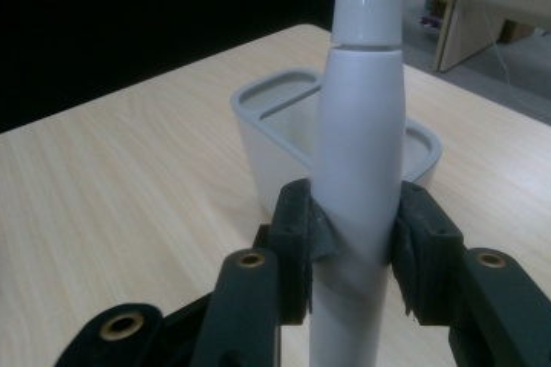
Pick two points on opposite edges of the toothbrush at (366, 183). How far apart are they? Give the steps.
True size ~ 2.3 cm
Edge pixels: (311, 180), (399, 186)
Size in pixels = sqrt((399 - 311)**2 + (186 - 180)**2) = 88 px
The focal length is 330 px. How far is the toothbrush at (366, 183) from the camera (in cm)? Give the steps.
Distance = focal length * true size / size in pixels = 330 * 2.3 / 88 = 8.6 cm
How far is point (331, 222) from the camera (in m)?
0.09
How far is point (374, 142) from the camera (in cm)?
8.0
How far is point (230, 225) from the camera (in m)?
0.31
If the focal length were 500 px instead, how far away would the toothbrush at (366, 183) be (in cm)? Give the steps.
Distance = focal length * true size / size in pixels = 500 * 2.3 / 88 = 13.1 cm
